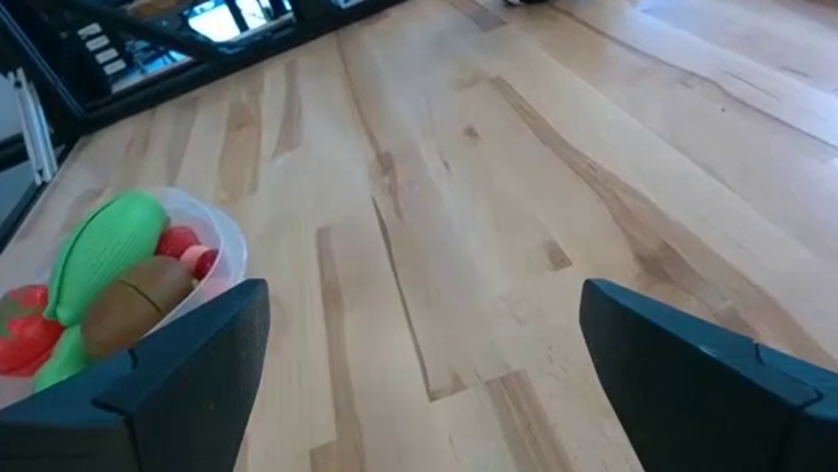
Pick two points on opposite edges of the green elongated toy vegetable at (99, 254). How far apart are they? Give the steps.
Real size ≈ 8.4 cm
Opposite edges: (48, 302), (155, 202)
Size in pixels = √((155 - 48)² + (302 - 202)²) = 146 px
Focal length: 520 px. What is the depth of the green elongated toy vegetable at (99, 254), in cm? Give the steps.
Depth = focal length · real size / size in pixels = 520 · 8.4 / 146 = 29.9 cm
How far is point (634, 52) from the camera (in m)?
0.389
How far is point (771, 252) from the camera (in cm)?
22.5
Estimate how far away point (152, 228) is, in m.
0.330
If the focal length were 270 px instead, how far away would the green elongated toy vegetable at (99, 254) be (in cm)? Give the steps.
Depth = focal length · real size / size in pixels = 270 · 8.4 / 146 = 15.5 cm
